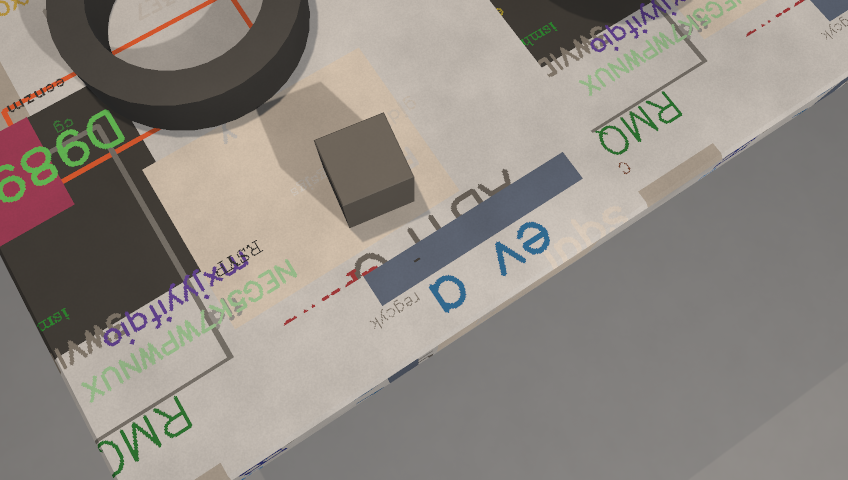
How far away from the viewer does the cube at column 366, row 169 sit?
Approximately 27.2 cm.
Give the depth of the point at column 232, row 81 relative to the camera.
Approximately 28.8 cm.
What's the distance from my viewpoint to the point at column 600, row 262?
Approximately 120.0 cm.
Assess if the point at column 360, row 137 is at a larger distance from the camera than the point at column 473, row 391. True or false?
False.
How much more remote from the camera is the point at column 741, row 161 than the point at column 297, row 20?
Approximately 95.5 cm.
